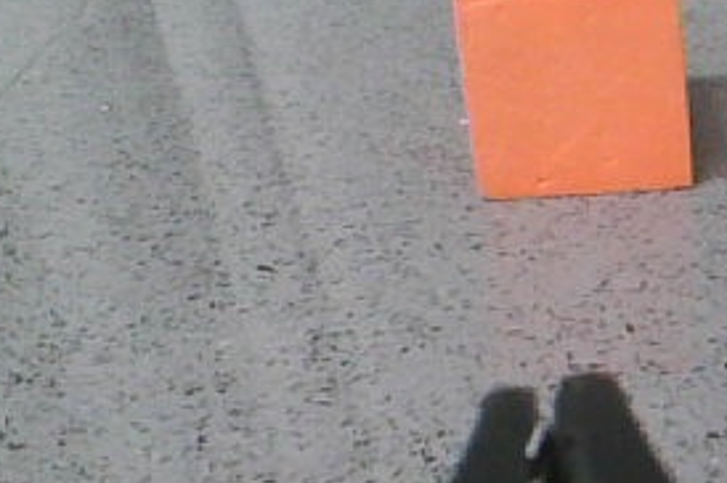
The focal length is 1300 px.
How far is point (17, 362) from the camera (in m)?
0.307
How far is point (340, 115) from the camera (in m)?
0.428
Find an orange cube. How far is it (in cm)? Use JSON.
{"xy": [574, 57], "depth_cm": 34.4}
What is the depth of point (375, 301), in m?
0.320
